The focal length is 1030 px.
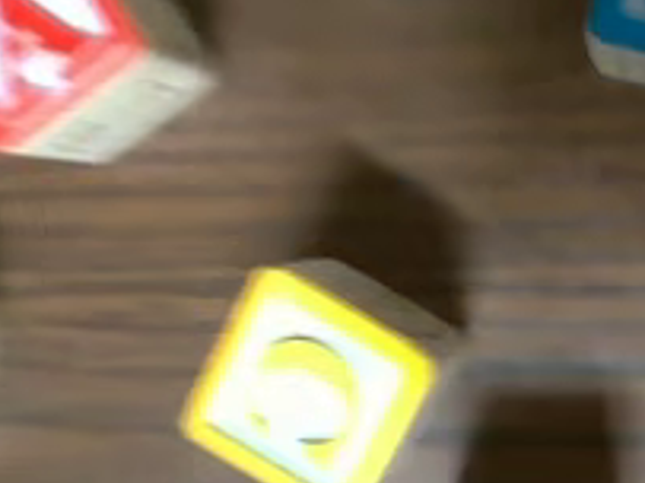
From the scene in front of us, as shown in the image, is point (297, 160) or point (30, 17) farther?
point (297, 160)

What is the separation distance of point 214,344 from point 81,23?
6.0 cm

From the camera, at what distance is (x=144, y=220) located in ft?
0.639

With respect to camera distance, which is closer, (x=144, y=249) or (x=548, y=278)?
(x=548, y=278)

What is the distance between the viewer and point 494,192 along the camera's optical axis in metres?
0.176

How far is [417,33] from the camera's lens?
0.589 ft

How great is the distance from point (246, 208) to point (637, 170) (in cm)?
6.9

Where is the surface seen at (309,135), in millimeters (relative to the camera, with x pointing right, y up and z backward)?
(-1, 18, -185)

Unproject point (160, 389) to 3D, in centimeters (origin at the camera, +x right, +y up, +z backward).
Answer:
(-2.9, -2.7, -19.5)

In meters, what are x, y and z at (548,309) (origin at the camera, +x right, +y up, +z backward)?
(0.039, -0.012, -0.174)

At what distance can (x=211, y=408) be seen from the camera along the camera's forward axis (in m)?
0.160

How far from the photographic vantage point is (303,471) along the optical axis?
156 mm

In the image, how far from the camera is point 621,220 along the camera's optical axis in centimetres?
17.0

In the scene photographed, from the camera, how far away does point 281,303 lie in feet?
0.510

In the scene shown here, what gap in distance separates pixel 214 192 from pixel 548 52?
6.4cm

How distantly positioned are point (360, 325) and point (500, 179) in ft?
0.136

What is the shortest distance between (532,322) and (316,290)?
0.043 m

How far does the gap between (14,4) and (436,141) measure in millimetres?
68

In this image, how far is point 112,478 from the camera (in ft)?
0.648

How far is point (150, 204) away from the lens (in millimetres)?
194
